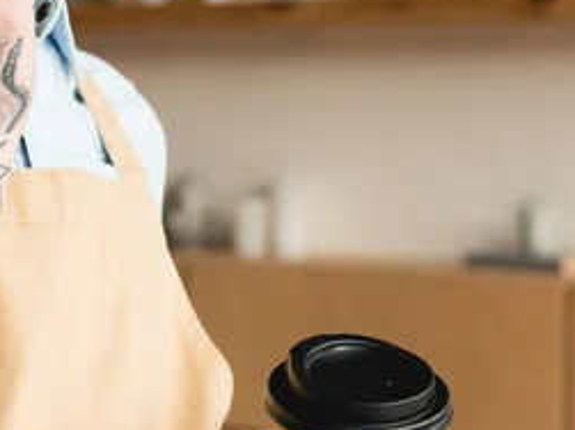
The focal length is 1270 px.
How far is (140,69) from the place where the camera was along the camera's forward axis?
11.1 feet

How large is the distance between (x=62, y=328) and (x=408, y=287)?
193 cm

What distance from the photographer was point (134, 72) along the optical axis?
11.2 feet

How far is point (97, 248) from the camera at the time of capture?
1008mm

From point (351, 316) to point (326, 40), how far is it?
0.72 meters

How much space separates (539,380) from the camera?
8.95 ft

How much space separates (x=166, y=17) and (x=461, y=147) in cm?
79

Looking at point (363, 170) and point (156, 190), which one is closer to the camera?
point (156, 190)

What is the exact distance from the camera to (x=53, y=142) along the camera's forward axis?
1046mm

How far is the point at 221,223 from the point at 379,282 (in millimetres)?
582

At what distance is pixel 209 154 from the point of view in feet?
10.8

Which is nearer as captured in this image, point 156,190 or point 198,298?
point 156,190

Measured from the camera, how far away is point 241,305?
117 inches

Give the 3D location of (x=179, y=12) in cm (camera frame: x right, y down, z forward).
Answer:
(-27, -50, 315)

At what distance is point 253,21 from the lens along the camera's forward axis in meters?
3.07

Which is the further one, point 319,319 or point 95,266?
point 319,319

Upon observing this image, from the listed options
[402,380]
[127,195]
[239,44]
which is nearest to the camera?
[402,380]

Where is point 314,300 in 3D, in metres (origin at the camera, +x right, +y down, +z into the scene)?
(0.06, 0.20, 2.91)

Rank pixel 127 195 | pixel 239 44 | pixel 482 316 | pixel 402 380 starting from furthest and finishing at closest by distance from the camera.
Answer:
pixel 239 44, pixel 482 316, pixel 127 195, pixel 402 380

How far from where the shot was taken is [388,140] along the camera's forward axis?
3115 mm

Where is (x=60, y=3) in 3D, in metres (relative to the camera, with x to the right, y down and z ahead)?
(-0.20, -0.19, 1.10)

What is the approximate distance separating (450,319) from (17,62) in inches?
80.8

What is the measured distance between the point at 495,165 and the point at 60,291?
2167mm
